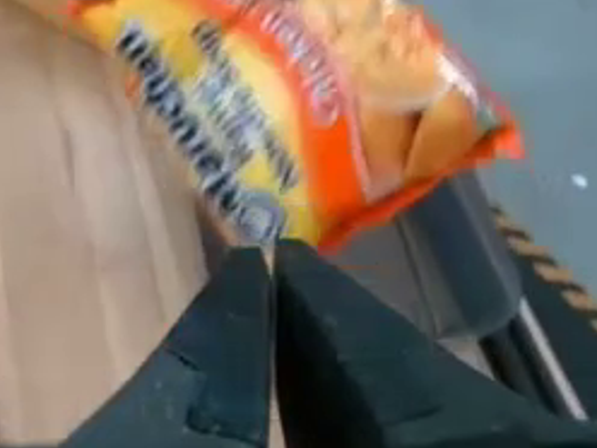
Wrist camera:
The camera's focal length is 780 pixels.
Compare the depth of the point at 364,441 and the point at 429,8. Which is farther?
the point at 429,8
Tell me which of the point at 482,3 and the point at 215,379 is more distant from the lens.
the point at 482,3
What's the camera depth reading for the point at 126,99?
about 19.3 inches
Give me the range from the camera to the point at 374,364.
about 2.9 inches
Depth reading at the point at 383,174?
about 11.2 inches
